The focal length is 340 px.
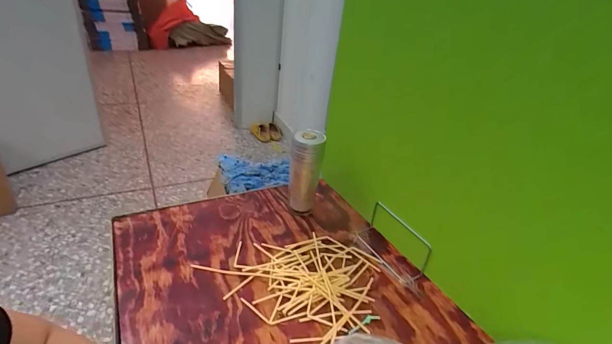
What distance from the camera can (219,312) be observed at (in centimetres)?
53.5

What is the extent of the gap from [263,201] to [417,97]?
1.524 feet

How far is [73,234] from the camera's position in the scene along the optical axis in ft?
4.843

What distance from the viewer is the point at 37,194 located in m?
1.669

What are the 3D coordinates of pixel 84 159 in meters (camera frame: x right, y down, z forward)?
(-1.303, -0.072, 1.985)

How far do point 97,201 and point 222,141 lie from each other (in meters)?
0.848

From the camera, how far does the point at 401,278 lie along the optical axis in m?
0.632

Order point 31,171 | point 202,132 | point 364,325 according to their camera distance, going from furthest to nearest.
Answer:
point 202,132 > point 31,171 > point 364,325

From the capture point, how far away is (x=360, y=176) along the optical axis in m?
0.636

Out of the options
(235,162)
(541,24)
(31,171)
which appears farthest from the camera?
(31,171)

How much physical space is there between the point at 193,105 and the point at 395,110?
241.4 centimetres

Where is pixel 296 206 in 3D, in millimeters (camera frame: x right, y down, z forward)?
(-22, 79, 764)

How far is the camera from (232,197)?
786mm

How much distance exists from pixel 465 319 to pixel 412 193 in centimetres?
23.6

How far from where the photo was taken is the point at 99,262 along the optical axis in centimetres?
135.9

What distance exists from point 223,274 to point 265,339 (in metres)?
0.145

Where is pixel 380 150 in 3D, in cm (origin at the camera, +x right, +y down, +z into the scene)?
(12.2, -3.6, 55.3)

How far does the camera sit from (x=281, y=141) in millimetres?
2242

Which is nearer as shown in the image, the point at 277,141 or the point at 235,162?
the point at 235,162

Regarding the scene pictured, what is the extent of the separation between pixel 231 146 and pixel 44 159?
1088 mm

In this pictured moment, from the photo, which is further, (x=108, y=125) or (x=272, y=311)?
(x=108, y=125)

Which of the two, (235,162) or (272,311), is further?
(235,162)

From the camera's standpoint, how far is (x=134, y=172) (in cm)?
189.3
